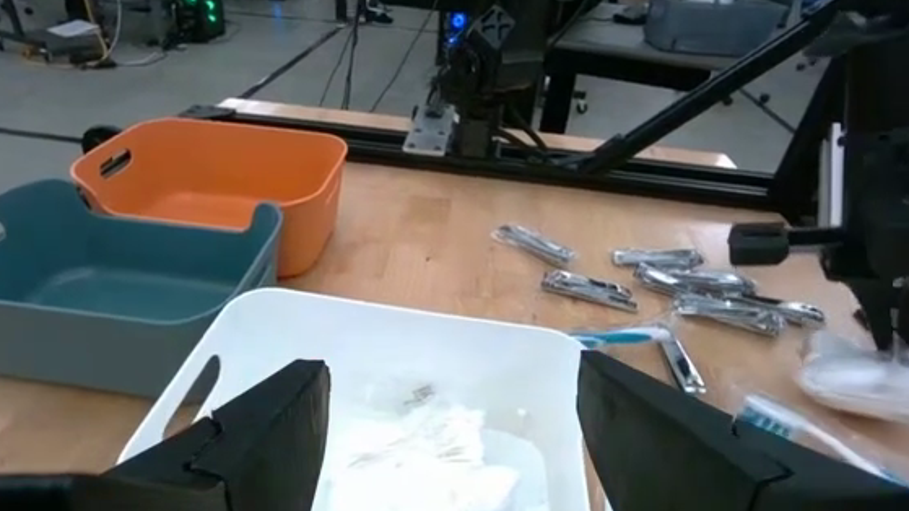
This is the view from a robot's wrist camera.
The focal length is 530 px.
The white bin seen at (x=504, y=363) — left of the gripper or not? No.
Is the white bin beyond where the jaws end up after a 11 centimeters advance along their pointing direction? Yes.
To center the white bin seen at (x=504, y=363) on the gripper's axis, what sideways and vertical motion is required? 4.3 centimeters to the right and 8.3 centimeters down.
